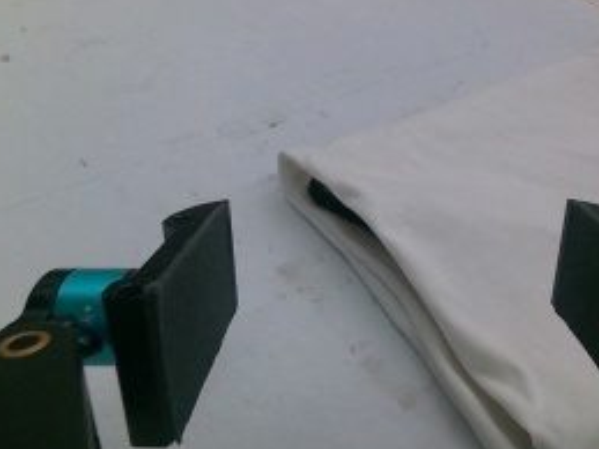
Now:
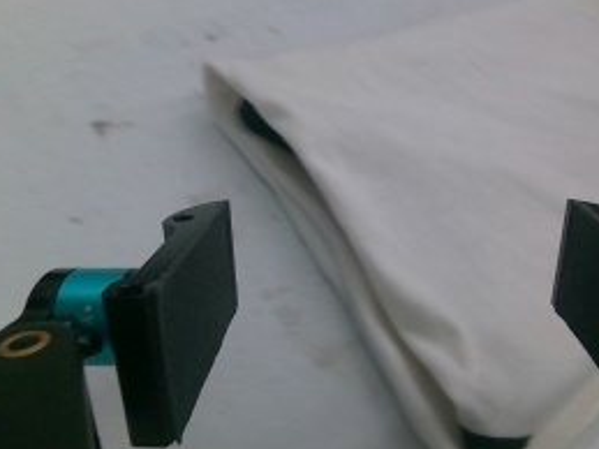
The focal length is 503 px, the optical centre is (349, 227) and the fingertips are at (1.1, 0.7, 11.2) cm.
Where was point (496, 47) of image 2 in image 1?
[517, 115]
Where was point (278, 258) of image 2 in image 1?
[357, 316]
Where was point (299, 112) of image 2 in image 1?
[362, 187]
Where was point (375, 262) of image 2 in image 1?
[445, 316]
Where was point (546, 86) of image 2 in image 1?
[566, 148]
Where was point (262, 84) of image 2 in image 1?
[326, 164]
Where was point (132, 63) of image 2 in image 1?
[212, 153]
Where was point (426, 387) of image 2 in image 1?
[500, 421]
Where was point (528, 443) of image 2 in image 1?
out of view
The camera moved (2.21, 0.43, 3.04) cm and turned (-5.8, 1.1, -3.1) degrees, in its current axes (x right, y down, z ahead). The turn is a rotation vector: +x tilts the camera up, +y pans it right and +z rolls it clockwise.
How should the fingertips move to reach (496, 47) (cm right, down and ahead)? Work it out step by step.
In image 1: (517, 115)
Lens distortion: small
Corrected for the turn = (517, 115) rotated by (5.8, -1.1, 3.1) degrees = (518, 70)
Parallax in y = 70 - 47 = 23 px
Pixels from centre = 70 - 227 = -157 px
Depth = (focal length × move down - pixels from centre × move ahead) / parallax = (503 × 0.43 - (-157) × 3.04) / 23 = (216.29 - (-477.28)) / 23 = 693.57 / 23 = 30.2 cm
Right of the camera ≈ 8.9 cm
Down from the camera ≈ -10.9 cm
Offset = (right, down, depth) - fingertips = (8.9, -10.9, 30.2) - (1.1, 0.7, 11.2) = (7.8, -11.6, 19.0) cm
Between the fingers? no
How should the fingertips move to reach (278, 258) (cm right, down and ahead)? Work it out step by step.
In image 1: (357, 316)
Lens distortion: small
Corrected for the turn = (357, 316) rotated by (5.8, -1.1, 3.1) degrees = (344, 264)
Parallax in x = 344 - 278 = 66 px
Pixels from centre = 344 - 349 = -5 px
Depth = (focal length × move right - pixels from centre × move ahead) / parallax = (503 × 2.21 - (-5) × 3.04) / 66 = (1111.63 - (-15.2)) / 66 = 1126.83 / 66 = 17.1 cm
Right of the camera = (x - centre x) × depth / focal length = (278 - 349) × 17.1 / 503 = -2.4 cm
Down from the camera = (y - centre y) × depth / focal length = (258 - 227) × 17.1 / 503 = 1.1 cm
Offset = (right, down, depth) - fingertips = (-2.4, 1.1, 17.1) - (1.1, 0.7, 11.2) = (-3.5, 0.4, 5.9) cm
Between the fingers? no
